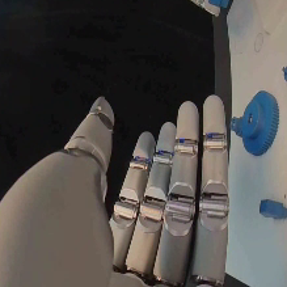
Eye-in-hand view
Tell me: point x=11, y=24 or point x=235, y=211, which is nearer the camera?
point x=235, y=211
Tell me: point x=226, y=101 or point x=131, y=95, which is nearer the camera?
point x=226, y=101
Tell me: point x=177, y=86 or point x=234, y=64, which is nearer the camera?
point x=234, y=64
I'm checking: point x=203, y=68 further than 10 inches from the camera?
yes
